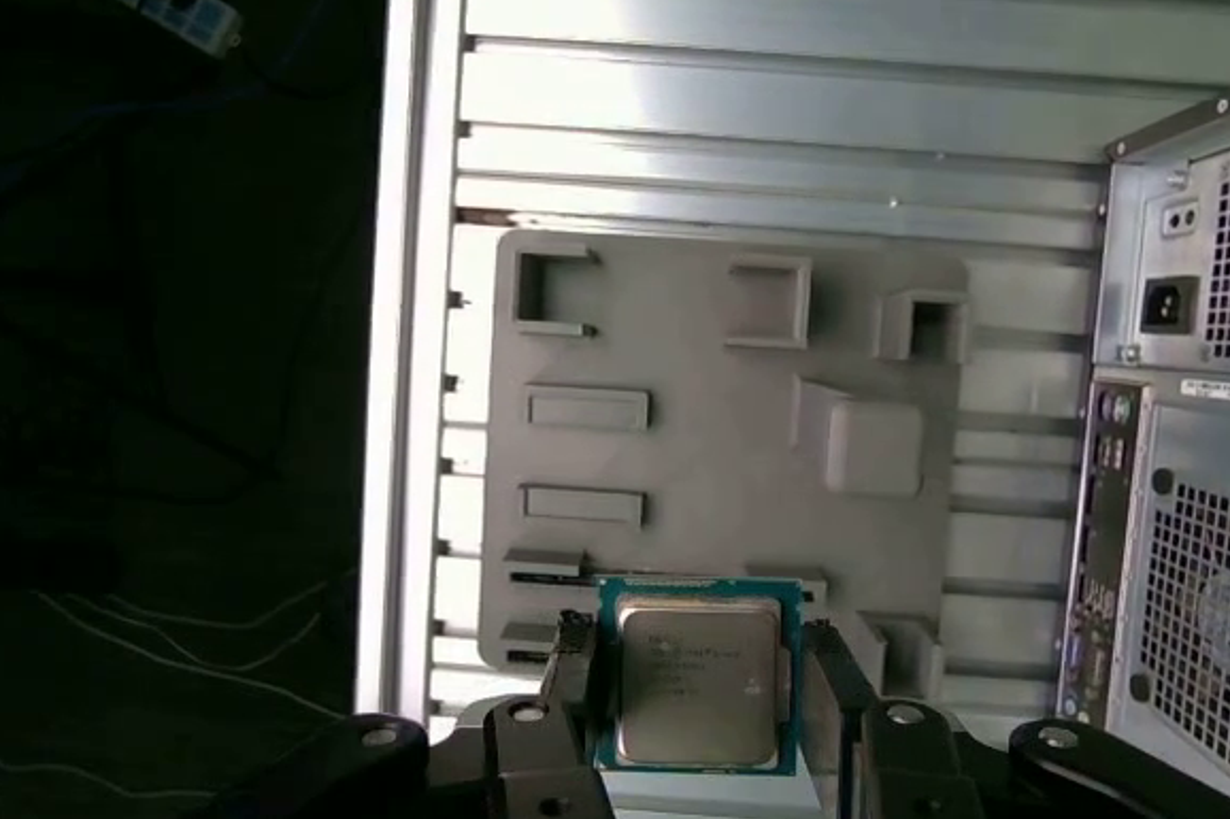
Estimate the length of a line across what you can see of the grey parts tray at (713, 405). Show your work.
Actual size ≈ 21.5 cm
Edge pixels: (489, 448), (950, 462)
Size in the image = √((950 − 489)² + (462 − 448)²) = 461 px
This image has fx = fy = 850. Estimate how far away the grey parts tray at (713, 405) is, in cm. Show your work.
Depth = focal length × actual size ÷ size in the image = 850 × 21.5 ÷ 461 = 39.6 cm
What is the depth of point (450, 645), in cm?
41.0
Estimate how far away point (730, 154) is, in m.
0.39
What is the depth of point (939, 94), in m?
0.39
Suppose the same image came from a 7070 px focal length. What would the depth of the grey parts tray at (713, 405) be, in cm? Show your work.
Depth = focal length × actual size ÷ size in the image = 7070 × 21.5 ÷ 461 = 329.7 cm
